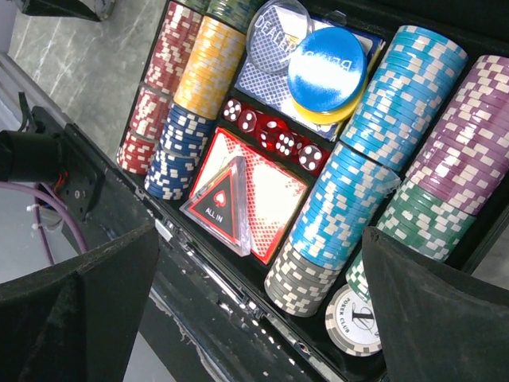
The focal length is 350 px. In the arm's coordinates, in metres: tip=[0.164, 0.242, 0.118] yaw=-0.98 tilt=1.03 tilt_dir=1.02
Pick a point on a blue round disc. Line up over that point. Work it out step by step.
Blue round disc: at (328, 64)
Spot straight below the gripper: (322, 224)
Error right in the image ≈ 0.002 m
Error up in the image ≈ 0.094 m
Image right, in the arm's axes = (cos(yaw), sin(yaw)) = (cos(-0.98), sin(-0.98)) = (0.557, -0.830)
Image up, in the arm's axes = (-sin(yaw), cos(yaw)) = (0.830, 0.557)
Move = error right * image right + error up * image up = 0.002 * (0.557, -0.830) + 0.094 * (0.830, 0.557) = (0.079, 0.051) m
New position = tip + move = (0.164, 0.242) + (0.079, 0.051) = (0.243, 0.293) m
Length of the move = sqrt(0.079^2 + 0.051^2) = 0.094 m
Lined up before moving (within 0.02 m)? 0.094 >= 0.02, so no
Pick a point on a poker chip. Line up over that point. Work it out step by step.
Poker chip: at (351, 324)
Spot straight below the gripper: (322, 224)
Error right in the image ≈ 0.011 m
Error up in the image ≈ -0.059 m
Image right, in the arm's axes = (cos(yaw), sin(yaw)) = (cos(-0.98), sin(-0.98)) = (0.557, -0.830)
Image up, in the arm's axes = (-sin(yaw), cos(yaw)) = (0.830, 0.557)
Move = error right * image right + error up * image up = 0.011 * (0.557, -0.830) + (-0.059) * (0.830, 0.557) = (-0.043, -0.042) m
New position = tip + move = (0.164, 0.242) + (-0.043, -0.042) = (0.121, 0.200) m
Length of the move = sqrt((-0.043)^2 + (-0.042)^2) = 0.060 m
Lined up before moving (within 0.02 m)? 0.060 >= 0.02, so no
